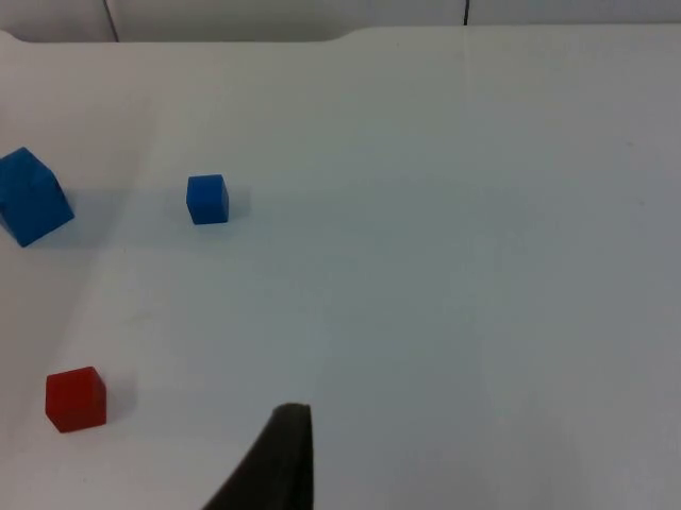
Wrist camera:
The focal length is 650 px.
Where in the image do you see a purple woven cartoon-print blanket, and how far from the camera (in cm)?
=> I can't see the purple woven cartoon-print blanket here.
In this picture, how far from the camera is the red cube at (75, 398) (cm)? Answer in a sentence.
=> It's about 41.2 centimetres away.
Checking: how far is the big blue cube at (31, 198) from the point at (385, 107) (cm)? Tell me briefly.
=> Just about 33.3 centimetres.
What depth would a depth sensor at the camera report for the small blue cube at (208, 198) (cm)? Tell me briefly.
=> Depth: 52.5 centimetres.
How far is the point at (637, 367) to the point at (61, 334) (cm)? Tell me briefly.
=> Roughly 41.0 centimetres in a straight line.
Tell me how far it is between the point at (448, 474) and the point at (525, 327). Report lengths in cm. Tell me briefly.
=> Estimated: 12.8 centimetres.
